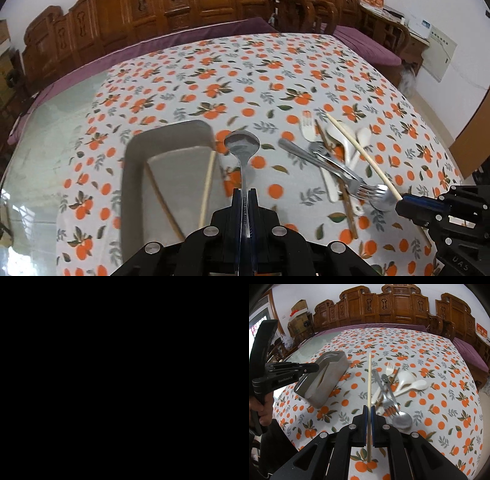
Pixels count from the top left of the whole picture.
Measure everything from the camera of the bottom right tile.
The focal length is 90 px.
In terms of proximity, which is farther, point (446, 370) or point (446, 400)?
point (446, 370)

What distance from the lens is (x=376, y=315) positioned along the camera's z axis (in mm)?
1019

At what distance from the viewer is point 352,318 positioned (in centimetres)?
115.5

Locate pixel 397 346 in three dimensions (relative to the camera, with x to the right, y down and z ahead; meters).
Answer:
(0.125, -0.171, 0.374)

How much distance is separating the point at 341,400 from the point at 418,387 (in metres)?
0.208

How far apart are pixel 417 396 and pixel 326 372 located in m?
0.320

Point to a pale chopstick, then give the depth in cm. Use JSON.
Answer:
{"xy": [369, 377], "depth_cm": 15.4}

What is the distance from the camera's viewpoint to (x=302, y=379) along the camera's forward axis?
0.268m

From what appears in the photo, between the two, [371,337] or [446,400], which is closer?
[446,400]

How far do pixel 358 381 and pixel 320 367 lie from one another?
191 mm

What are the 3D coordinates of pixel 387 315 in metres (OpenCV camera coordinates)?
(0.248, -0.937, 0.960)

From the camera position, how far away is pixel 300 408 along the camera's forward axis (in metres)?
0.246

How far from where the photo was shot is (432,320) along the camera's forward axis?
557 millimetres

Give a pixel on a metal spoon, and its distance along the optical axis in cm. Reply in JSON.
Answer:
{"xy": [402, 419], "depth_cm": 17.8}

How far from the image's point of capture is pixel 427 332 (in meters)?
0.727

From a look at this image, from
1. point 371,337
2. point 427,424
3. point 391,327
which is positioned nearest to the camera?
point 427,424

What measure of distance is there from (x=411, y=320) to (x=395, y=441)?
130.6 centimetres

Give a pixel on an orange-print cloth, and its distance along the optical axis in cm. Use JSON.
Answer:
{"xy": [437, 368], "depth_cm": 26.1}

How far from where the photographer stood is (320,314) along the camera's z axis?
1.250m

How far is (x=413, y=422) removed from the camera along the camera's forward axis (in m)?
0.177
